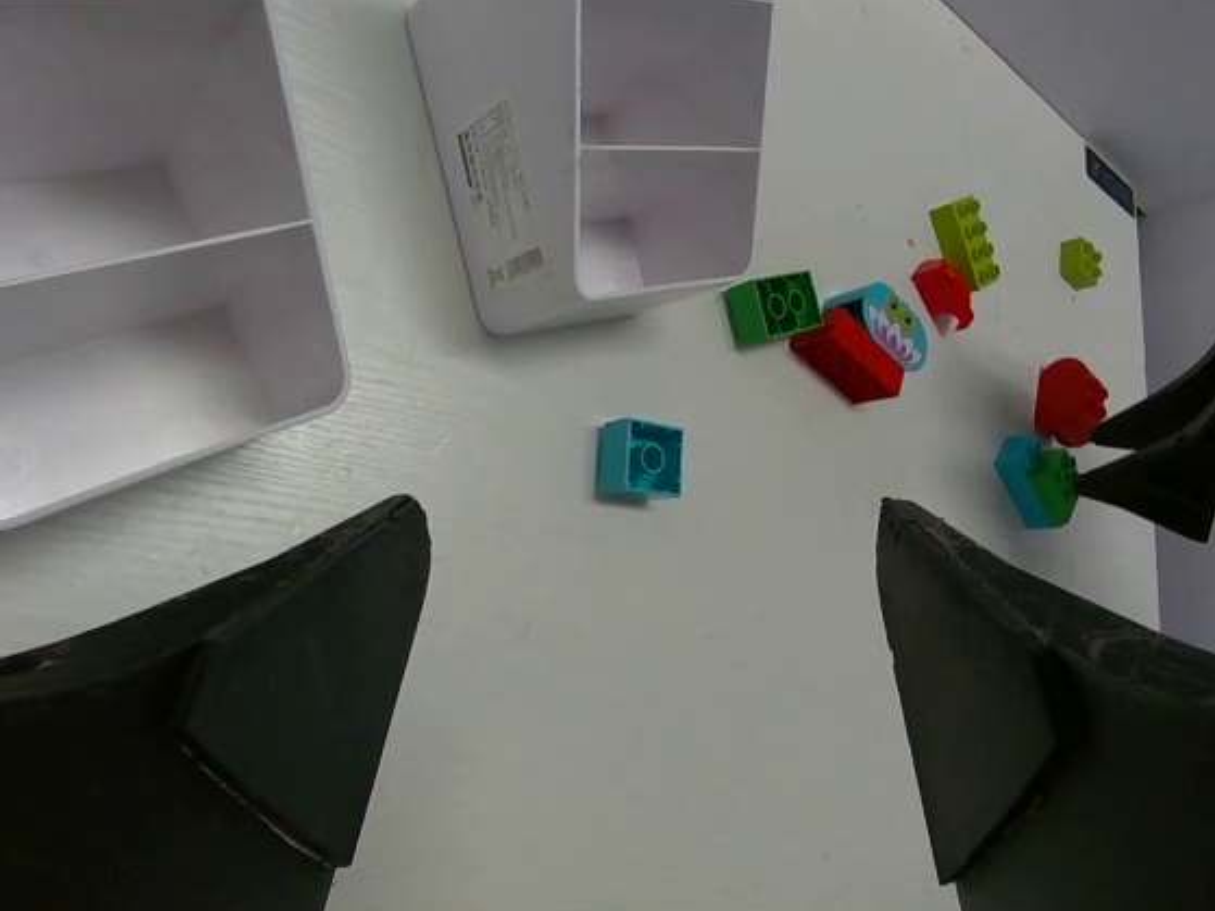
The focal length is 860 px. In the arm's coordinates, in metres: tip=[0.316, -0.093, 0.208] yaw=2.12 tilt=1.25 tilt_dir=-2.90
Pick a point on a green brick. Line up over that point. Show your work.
Green brick: pixel (779, 305)
Where the gripper would land: (280, 571)
Gap right in the image ~ 0.225 m
Gap up in the image ~ 0.149 m
Image right, in the arm's axes = (cos(yaw), sin(yaw)) = (cos(2.12), sin(2.12)) = (-0.522, 0.853)
Image up, in the arm's axes = (-sin(yaw), cos(yaw)) = (-0.853, -0.522)
Move = gap right * image right + gap up * image up = 0.225 * (-0.522, 0.853) + 0.149 * (-0.853, -0.522) = (-0.245, 0.114) m
Goal = tip + move = (0.316, -0.093) + (-0.245, 0.114) = (0.071, 0.021) m
Distance to move = sqrt((-0.245)**2 + 0.114**2) = 0.270 m
Lined up already (within 0.02 m)? 0.270 >= 0.02, so no
